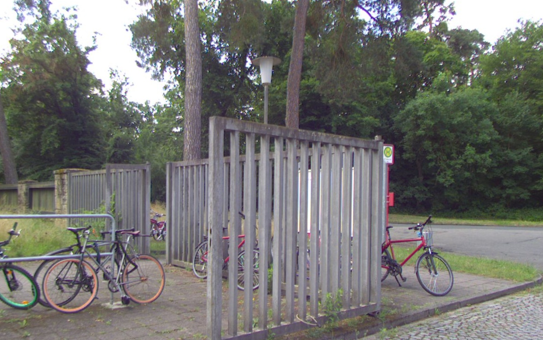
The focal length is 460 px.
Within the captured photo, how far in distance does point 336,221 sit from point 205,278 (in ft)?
11.3

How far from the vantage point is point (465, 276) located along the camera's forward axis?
9.63 meters

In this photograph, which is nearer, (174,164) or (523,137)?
(174,164)

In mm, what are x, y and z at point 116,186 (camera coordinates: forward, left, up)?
(11572, 4042, -397)

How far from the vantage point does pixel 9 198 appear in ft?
69.2

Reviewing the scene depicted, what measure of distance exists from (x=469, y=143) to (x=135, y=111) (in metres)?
52.8

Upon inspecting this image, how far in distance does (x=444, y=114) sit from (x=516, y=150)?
9986 millimetres

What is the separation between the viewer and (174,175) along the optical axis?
9426mm

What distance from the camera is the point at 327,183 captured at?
533cm

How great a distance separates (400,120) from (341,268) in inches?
1453

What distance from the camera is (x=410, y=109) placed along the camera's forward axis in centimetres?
3950

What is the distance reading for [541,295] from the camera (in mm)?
8478

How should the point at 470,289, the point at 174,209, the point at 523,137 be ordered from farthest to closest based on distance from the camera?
the point at 523,137 → the point at 174,209 → the point at 470,289

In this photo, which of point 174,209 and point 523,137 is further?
point 523,137

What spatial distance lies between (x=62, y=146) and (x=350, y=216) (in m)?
50.6

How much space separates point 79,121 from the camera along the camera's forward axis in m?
45.8

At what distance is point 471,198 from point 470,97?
10186 millimetres

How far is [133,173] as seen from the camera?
35.8 ft

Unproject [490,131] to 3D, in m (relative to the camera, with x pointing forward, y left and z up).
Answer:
(40.16, -18.06, 2.95)

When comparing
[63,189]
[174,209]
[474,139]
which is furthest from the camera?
[474,139]

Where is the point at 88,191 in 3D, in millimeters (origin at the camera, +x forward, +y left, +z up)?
(12950, 5389, -586)

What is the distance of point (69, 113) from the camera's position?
1916 inches

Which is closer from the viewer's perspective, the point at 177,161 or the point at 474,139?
the point at 177,161
